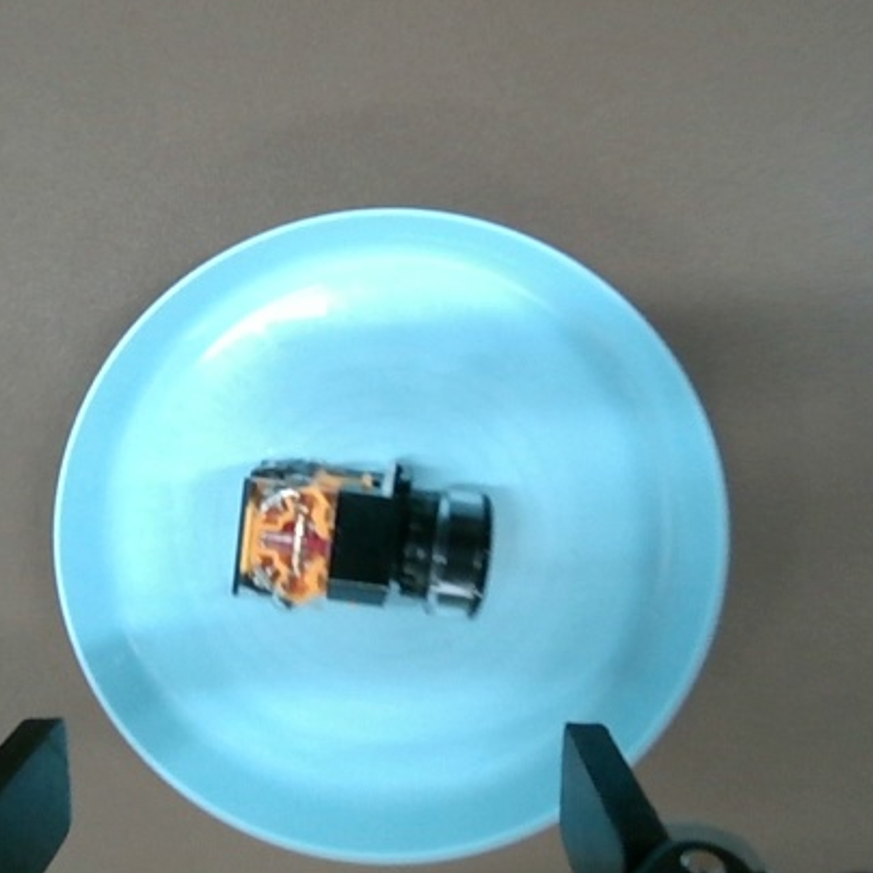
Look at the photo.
- the plate located at (534, 338) sideways correction: Right: 2 in
- required gripper move to reach the switch located at (361, 539): Right: 0 in, up: 1 in and forward: 2 in
- TCP advance needed to reach the plate located at (534, 338): 3 in
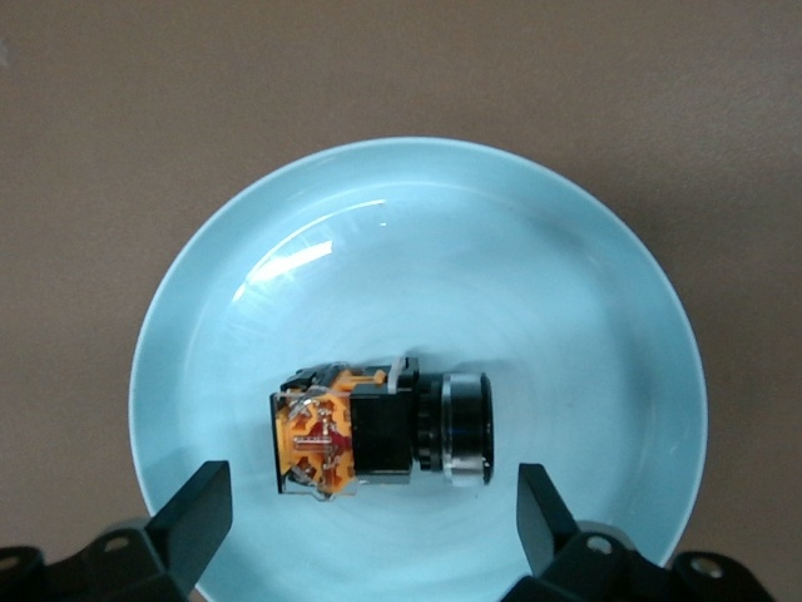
- the round pale-blue plate located at (577, 301) sideways correction: Right: 3 in
- required gripper move to reach the orange switch located at (376, 433): Right: 0 in, up: 1 in and back: 1 in
